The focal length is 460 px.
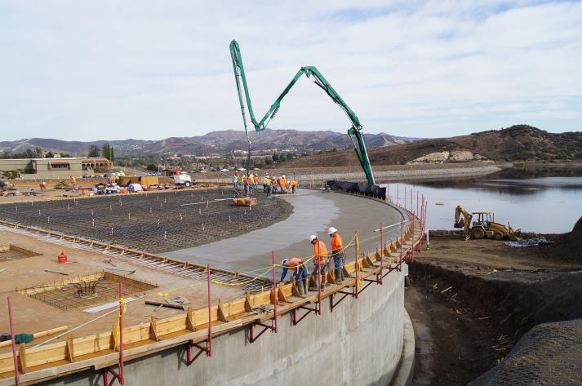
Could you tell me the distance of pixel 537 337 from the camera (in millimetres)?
12930

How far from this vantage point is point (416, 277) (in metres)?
29.4

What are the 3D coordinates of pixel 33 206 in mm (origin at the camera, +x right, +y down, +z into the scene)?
(-17311, 879, 31172)

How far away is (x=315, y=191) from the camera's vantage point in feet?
143

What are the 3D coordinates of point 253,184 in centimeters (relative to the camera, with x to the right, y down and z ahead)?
(-329, -79, 4056)

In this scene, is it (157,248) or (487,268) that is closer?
(157,248)

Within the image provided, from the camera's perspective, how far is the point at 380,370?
16.3 meters

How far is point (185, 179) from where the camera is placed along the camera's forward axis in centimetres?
4962

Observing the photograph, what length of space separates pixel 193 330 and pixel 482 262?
25.1m

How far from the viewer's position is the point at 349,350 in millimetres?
13773

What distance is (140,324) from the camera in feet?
27.9

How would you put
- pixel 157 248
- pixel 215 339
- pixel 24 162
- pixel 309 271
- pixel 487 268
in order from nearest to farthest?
1. pixel 215 339
2. pixel 309 271
3. pixel 157 248
4. pixel 487 268
5. pixel 24 162

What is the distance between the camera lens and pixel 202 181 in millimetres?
60531

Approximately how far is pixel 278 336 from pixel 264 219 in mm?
15124

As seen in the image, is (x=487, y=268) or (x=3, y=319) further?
(x=487, y=268)

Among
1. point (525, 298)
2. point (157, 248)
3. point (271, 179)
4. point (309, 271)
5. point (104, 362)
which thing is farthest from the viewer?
point (271, 179)

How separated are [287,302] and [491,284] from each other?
17.7 metres

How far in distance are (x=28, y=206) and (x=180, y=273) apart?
22002mm

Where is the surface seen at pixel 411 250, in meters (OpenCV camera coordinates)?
(4.69, 2.22, 17.98)

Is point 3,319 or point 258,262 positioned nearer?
point 3,319

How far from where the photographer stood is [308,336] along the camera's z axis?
11852mm

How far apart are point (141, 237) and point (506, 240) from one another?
28.7 metres

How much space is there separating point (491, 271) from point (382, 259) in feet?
49.6
